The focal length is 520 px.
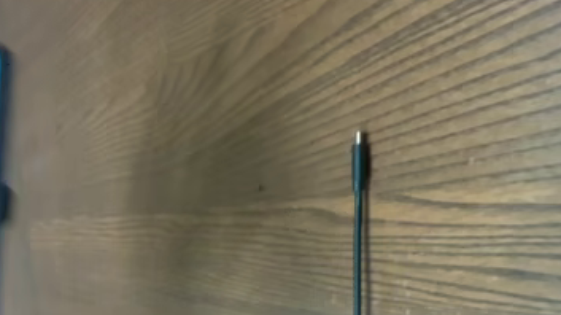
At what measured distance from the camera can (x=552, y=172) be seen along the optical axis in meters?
0.202

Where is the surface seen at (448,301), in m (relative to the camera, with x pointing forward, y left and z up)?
(0.246, -0.085, -0.072)

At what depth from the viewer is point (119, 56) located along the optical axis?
1.779 ft

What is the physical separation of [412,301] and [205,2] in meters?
0.272

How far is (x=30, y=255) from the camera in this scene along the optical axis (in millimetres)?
866

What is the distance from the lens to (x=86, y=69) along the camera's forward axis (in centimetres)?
61.5

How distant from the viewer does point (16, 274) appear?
3.114ft

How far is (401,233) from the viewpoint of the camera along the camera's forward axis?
269 mm

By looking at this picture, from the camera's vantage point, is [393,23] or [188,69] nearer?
[393,23]

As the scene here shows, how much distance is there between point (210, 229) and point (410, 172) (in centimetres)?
21.0

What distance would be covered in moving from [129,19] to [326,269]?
331mm

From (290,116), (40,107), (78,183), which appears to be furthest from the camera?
(40,107)

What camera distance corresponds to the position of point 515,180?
0.707 feet

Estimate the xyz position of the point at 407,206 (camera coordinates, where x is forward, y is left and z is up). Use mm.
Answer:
(264, -67, -25)

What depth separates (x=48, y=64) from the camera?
72.6 centimetres

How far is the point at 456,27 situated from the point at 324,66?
92mm

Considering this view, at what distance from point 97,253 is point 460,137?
50.9 cm

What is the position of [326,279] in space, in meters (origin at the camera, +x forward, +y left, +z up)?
(0.317, -0.030, -0.076)

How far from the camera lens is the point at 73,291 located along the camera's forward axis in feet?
2.354

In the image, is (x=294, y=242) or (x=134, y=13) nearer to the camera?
(x=294, y=242)

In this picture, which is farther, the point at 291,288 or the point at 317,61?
the point at 291,288

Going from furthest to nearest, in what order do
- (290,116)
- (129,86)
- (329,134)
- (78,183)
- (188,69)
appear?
(78,183)
(129,86)
(188,69)
(290,116)
(329,134)

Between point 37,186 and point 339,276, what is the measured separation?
634 millimetres
